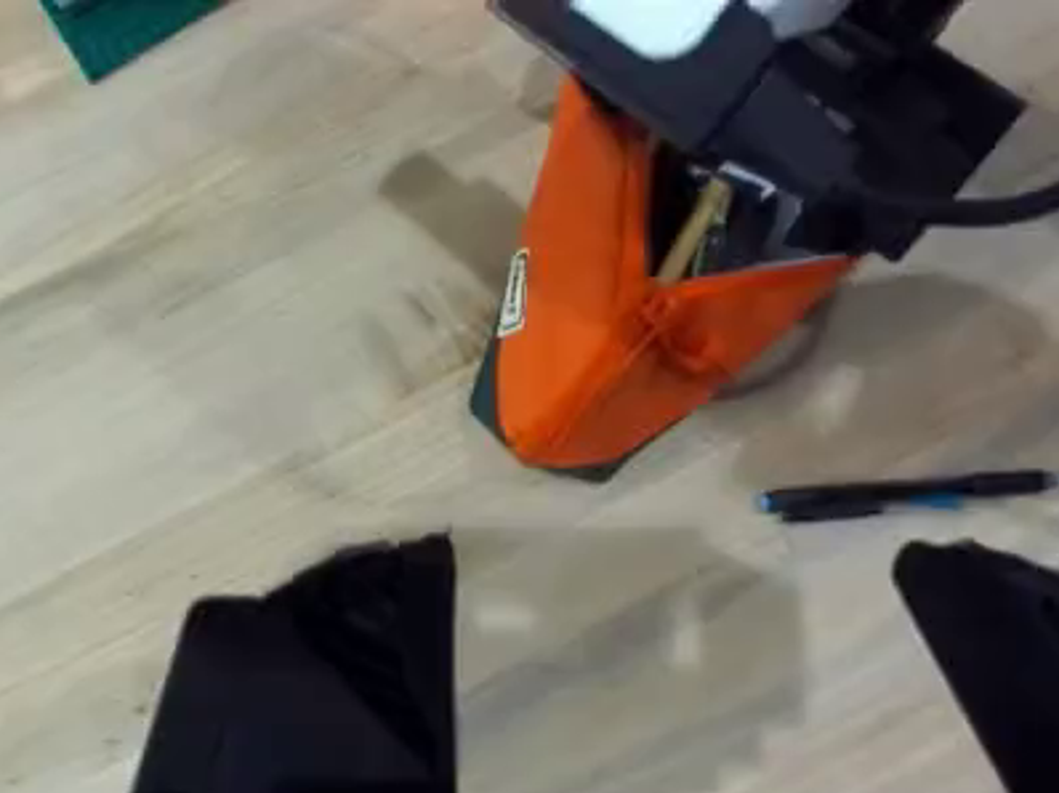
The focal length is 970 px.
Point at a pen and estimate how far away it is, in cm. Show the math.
Location: (913, 493)
Endpoints: (762, 507), (1057, 485)
Size in pixels = √((1057 − 762)² + (507 − 485)²) = 296 px
True size ≈ 13.7 cm
Distance = focal length × true size ÷ size in pixels = 970 × 13.7 ÷ 296 = 44.9 cm
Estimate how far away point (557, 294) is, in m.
0.411
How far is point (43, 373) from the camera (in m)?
0.476
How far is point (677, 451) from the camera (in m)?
0.462
